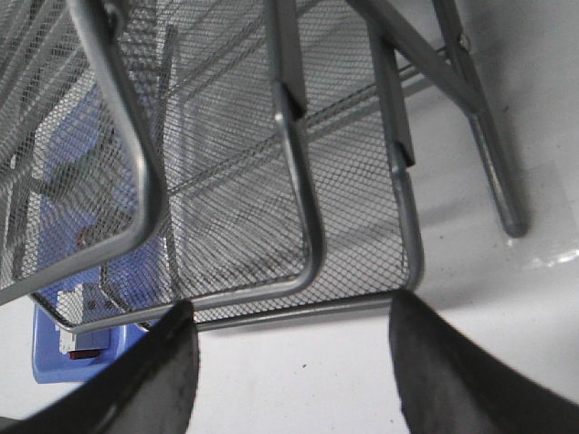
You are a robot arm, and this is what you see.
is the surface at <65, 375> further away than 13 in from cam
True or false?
True

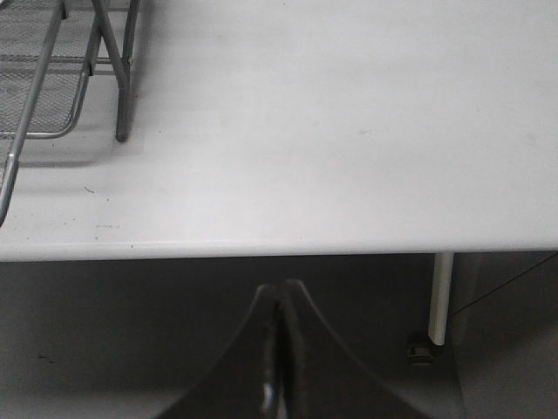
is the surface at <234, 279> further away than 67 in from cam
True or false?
False

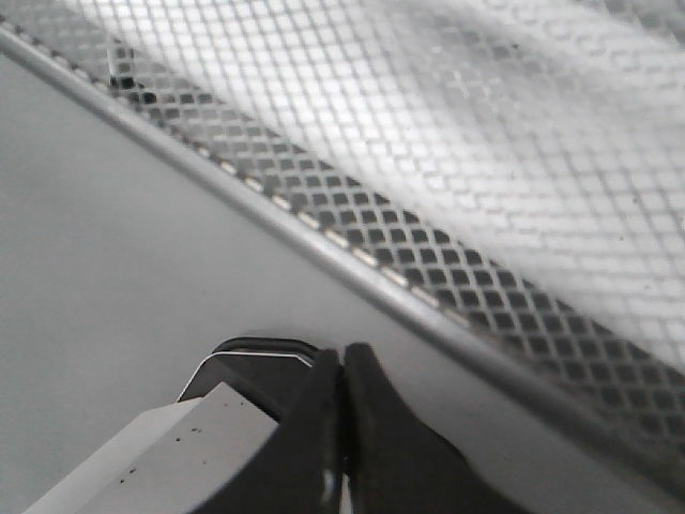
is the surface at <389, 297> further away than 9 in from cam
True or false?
False

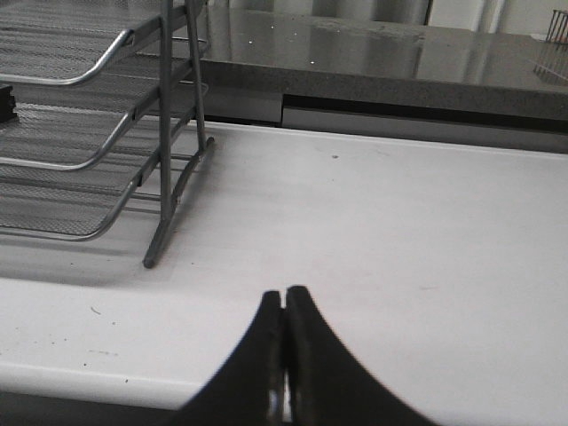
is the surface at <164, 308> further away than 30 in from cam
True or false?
False

